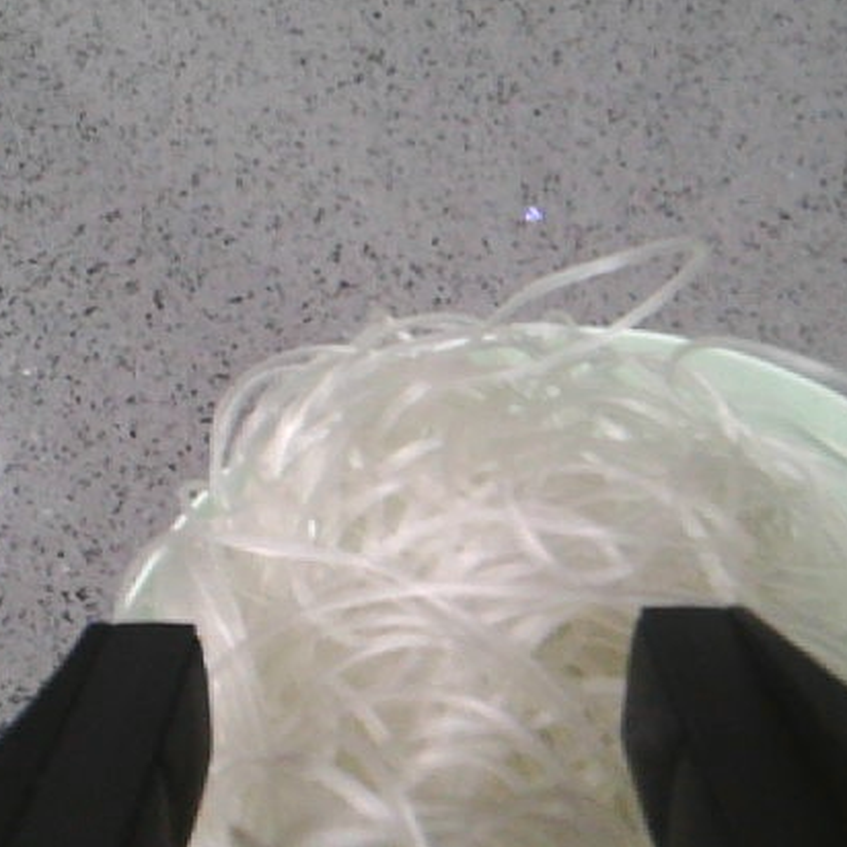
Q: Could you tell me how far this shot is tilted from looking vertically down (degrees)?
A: 28
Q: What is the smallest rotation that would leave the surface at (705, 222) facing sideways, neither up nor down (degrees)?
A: 90
